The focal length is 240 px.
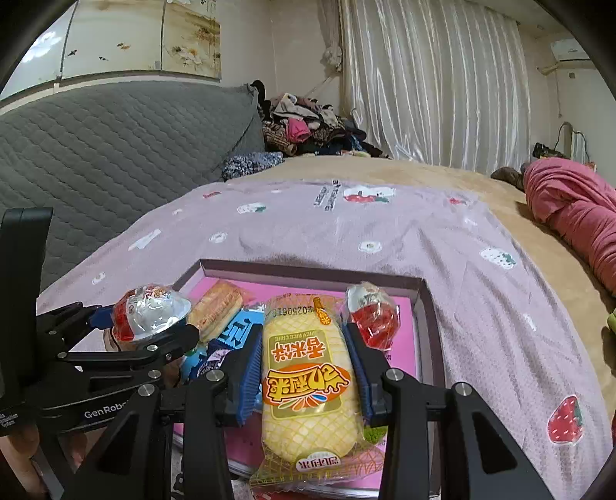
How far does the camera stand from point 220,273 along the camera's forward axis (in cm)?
32.3

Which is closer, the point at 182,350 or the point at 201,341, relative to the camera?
the point at 182,350

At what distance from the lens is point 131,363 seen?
3.83 inches

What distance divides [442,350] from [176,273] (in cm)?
37.7

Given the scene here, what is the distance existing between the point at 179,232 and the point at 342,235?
0.354 metres

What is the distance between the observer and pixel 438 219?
435 mm

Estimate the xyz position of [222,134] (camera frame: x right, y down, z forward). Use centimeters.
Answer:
(-44.0, -71.2, 104.8)

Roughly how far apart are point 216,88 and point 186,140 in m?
0.588

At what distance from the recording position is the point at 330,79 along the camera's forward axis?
1869 mm

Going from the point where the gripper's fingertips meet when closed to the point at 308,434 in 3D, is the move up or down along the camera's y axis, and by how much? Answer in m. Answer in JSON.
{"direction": "down", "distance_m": 0.023}

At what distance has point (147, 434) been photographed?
0.141 ft

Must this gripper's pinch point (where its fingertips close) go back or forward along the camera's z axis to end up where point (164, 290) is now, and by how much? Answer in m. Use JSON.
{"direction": "forward", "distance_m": 0.020}

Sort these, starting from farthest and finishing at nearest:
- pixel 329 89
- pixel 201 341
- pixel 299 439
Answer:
1. pixel 329 89
2. pixel 201 341
3. pixel 299 439

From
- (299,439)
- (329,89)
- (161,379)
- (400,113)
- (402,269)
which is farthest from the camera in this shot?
(329,89)

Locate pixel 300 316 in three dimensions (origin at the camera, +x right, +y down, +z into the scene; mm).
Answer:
(-3, 24, 117)

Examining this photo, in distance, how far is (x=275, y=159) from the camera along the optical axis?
3.994 feet

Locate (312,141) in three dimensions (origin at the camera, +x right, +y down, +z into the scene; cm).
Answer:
(4.5, -90.5, 150.8)

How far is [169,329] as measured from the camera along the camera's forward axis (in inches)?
5.45

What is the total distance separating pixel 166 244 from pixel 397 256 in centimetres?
43.5

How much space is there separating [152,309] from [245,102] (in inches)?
63.27

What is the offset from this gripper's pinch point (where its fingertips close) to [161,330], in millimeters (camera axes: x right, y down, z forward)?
(-99, 5, 5)

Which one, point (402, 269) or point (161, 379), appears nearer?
point (161, 379)

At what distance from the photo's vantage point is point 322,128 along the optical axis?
1537 millimetres

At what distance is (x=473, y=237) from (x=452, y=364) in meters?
0.302

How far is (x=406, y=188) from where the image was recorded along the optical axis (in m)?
0.646

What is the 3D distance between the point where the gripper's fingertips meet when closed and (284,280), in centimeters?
17.7

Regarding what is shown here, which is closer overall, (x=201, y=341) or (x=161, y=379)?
(x=161, y=379)
